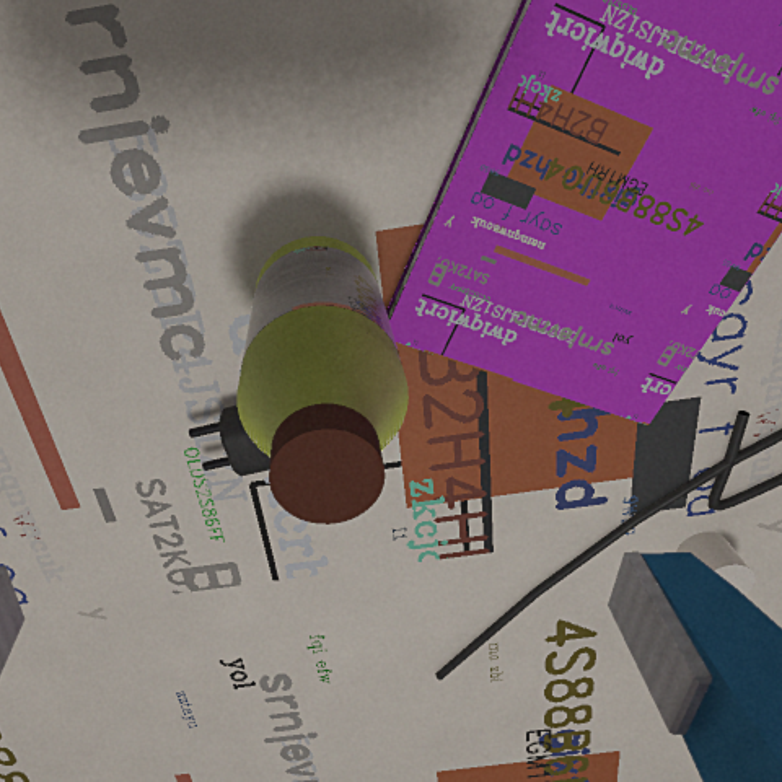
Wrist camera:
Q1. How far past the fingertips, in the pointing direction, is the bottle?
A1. Around 3.5 inches.

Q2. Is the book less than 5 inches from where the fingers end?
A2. No.

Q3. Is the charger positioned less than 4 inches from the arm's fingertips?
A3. No.

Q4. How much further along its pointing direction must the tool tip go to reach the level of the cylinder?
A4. Around 6.8 inches.

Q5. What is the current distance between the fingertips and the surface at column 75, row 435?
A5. Around 9.9 inches.

